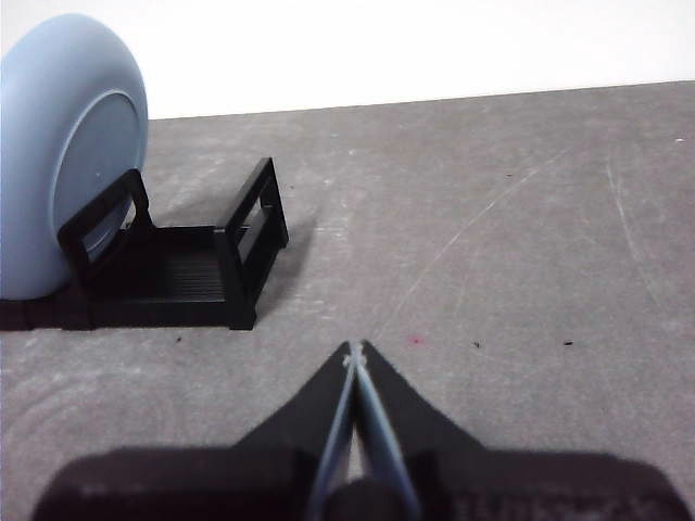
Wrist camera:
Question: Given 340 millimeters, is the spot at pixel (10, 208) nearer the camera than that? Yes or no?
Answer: Yes.

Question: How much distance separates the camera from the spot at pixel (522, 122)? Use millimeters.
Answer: Around 617 millimeters.

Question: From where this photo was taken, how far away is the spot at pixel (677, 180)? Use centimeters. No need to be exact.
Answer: Around 45 centimeters.

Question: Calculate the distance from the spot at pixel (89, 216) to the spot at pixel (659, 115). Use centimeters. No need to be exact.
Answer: Around 62 centimeters.

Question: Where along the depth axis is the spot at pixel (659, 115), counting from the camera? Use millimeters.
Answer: Around 586 millimeters.

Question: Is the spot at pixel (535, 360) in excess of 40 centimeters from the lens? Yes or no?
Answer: No.

